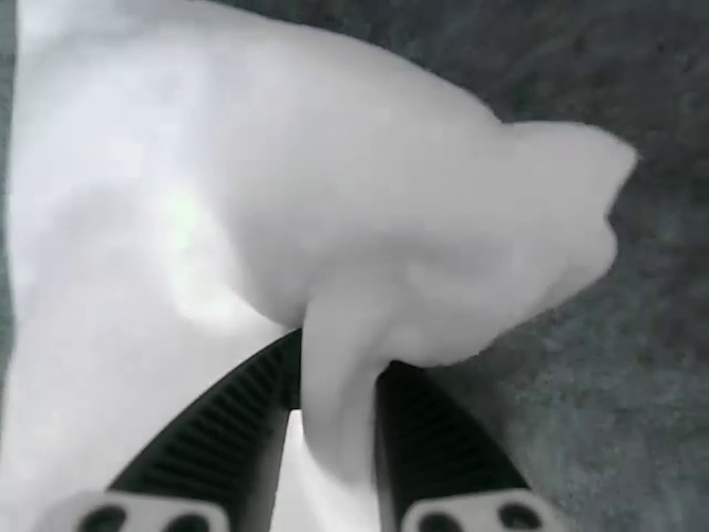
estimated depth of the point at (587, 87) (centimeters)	12.0
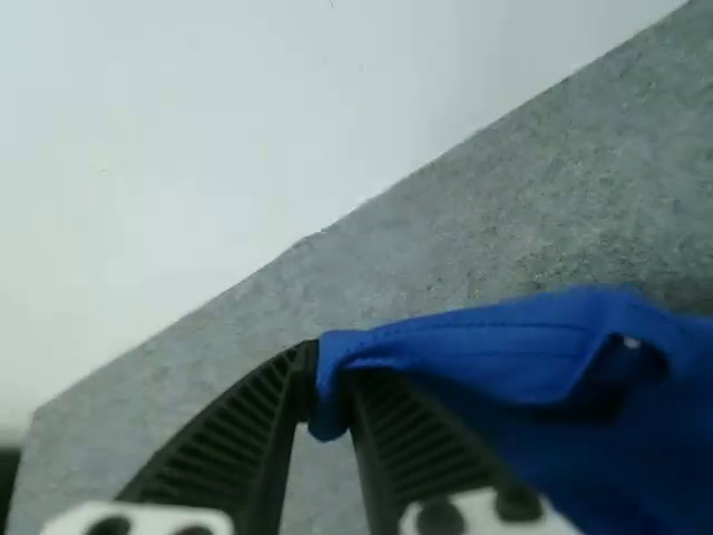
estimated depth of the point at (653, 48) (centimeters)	41.7
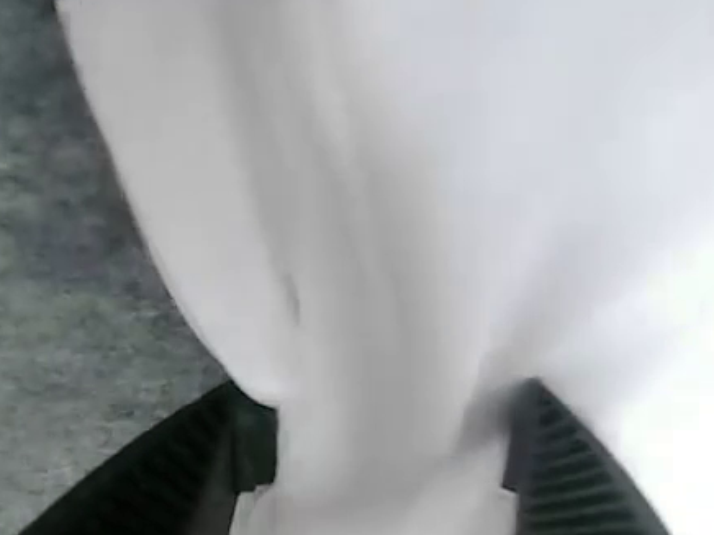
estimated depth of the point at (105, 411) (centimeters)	11.9
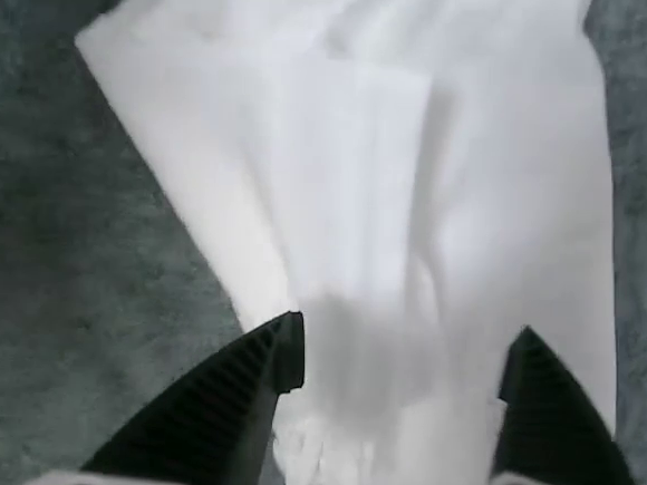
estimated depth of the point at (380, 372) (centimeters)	17.0
